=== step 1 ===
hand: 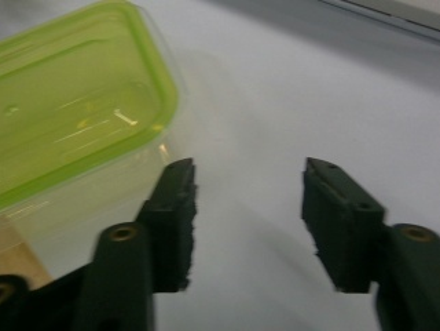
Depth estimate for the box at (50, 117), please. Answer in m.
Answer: approx. 0.197 meters
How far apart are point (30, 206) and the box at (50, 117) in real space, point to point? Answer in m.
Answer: approx. 0.060 meters
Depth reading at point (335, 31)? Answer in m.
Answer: approx. 0.201 meters
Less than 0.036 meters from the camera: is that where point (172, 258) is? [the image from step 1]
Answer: no
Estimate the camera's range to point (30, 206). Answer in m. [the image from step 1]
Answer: approx. 0.172 meters
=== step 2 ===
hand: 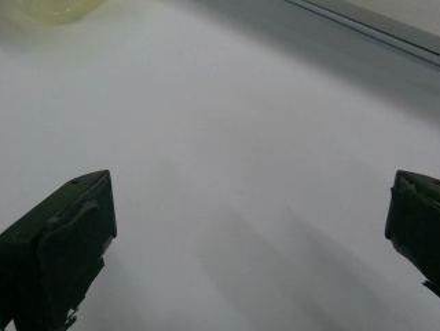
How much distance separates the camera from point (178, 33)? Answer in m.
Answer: approx. 0.211 meters
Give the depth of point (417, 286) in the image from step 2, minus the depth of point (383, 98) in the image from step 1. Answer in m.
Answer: -0.053 meters
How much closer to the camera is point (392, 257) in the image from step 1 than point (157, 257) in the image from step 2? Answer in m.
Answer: 0.070 meters
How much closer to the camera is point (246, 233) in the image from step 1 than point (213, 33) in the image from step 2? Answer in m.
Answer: 0.063 meters
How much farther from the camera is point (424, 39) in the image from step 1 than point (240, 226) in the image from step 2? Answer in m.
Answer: 0.049 meters
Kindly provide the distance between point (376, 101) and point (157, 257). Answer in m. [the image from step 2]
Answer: approx. 0.141 meters
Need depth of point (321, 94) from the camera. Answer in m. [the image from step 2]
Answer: approx. 0.170 meters
